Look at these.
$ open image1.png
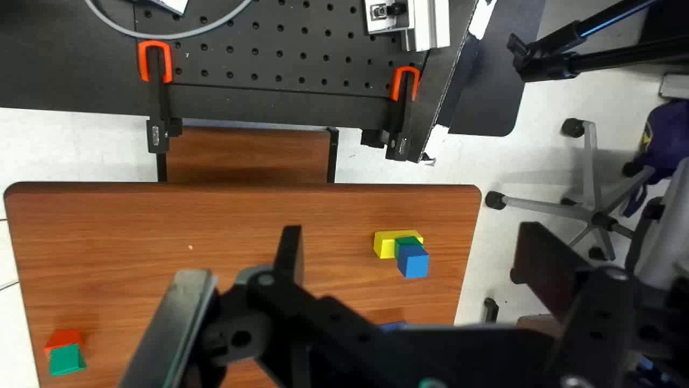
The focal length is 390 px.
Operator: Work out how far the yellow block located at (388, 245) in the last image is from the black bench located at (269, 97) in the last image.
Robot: About 24.5cm
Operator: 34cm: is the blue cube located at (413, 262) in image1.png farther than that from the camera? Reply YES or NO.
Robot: YES
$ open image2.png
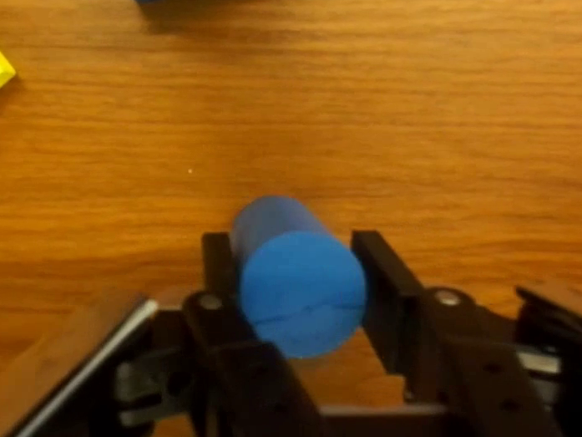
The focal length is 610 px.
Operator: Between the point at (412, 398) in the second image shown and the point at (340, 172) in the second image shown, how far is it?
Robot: About 8.8cm
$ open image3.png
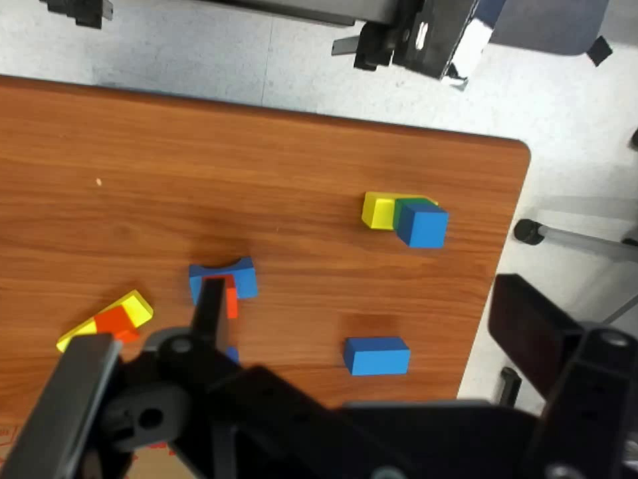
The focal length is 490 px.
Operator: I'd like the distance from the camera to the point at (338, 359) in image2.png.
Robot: About 22.1cm
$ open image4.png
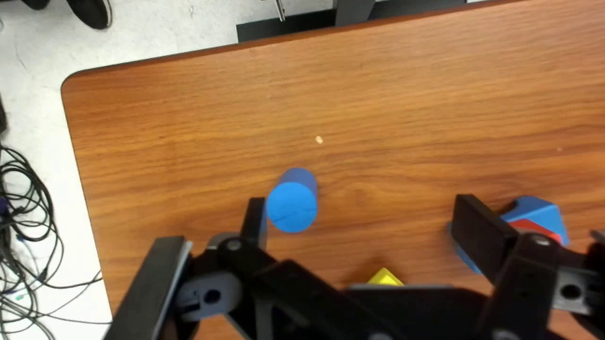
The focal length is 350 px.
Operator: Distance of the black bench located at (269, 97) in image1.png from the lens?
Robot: About 44.7cm
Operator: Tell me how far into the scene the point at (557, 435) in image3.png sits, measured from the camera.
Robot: About 8.1cm
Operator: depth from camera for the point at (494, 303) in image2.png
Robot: About 22.3cm
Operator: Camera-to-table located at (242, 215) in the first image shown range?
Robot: About 49.6cm
